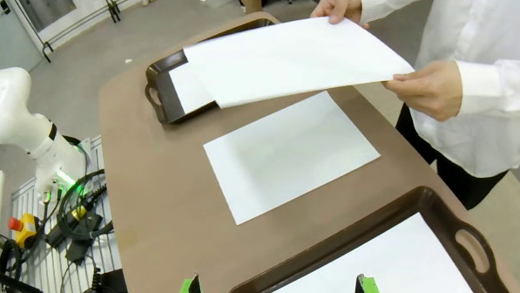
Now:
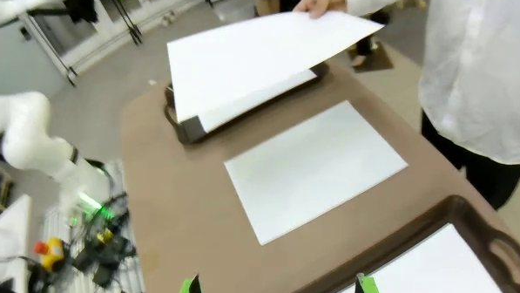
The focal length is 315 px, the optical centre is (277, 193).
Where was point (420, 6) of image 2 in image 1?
hidden
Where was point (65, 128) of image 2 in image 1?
[41, 104]
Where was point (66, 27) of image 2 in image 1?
[46, 2]
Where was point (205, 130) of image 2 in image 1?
[185, 111]
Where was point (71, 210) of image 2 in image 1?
[47, 187]
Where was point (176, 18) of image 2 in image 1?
out of view
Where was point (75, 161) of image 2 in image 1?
[53, 138]
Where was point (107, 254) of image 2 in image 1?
[81, 230]
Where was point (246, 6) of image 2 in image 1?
out of view
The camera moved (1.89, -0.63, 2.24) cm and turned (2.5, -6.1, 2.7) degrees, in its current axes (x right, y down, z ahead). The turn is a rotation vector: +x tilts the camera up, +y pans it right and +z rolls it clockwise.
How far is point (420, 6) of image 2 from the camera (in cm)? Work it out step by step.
In image 1: hidden, so can't triangulate
Depth by eye ≈ 236.9 cm
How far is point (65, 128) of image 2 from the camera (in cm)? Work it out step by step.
In image 1: (41, 104)
Lens distortion: too large to triangulate
Depth by eye ≈ 291.3 cm
